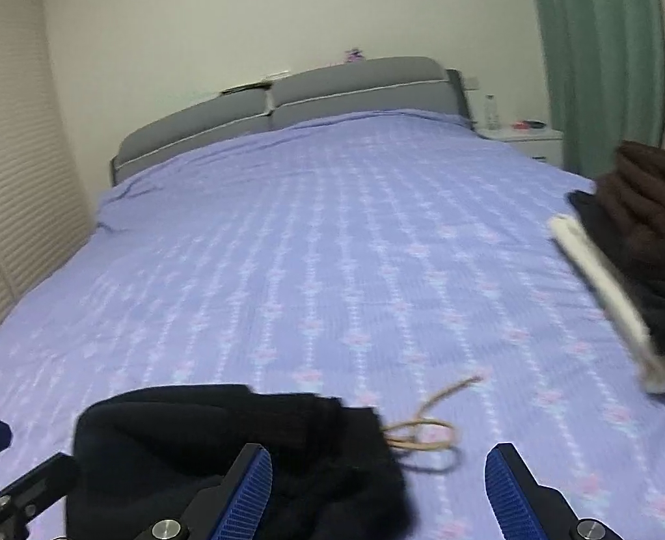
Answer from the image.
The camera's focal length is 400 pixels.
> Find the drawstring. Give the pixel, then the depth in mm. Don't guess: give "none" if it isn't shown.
(425, 434), 281 millimetres
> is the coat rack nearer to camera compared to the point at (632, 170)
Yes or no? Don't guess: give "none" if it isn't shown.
none
